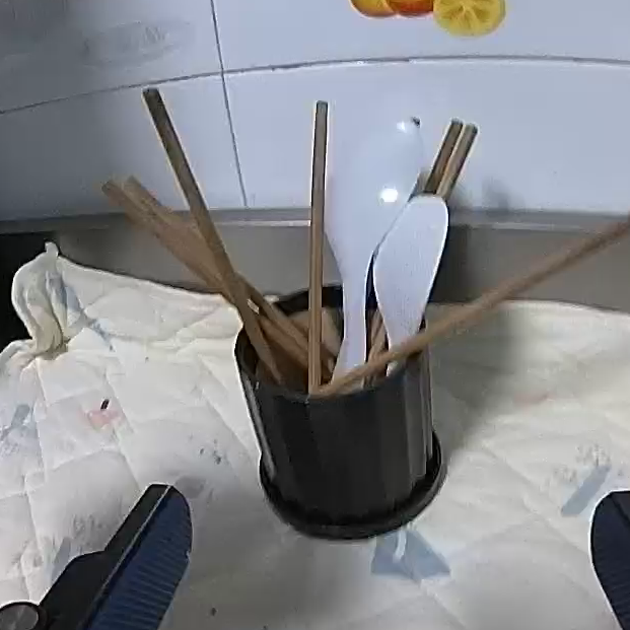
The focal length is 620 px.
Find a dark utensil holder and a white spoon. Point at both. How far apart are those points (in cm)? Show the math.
Dark utensil holder: at (347, 466), depth ~ 31.5 cm
White spoon: at (410, 256), depth ~ 31.0 cm
Difference in the image plane ~ 11.2 cm
Depth difference = 31.5 - 31.0 = 0.5 cm
Distance = sqrt(difference in the image plane**2 + depth difference**2) = sqrt(11.2**2 + 0.5**2) = 11.2 cm
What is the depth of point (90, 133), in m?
0.453
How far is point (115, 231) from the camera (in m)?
0.473
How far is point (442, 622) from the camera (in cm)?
29.6
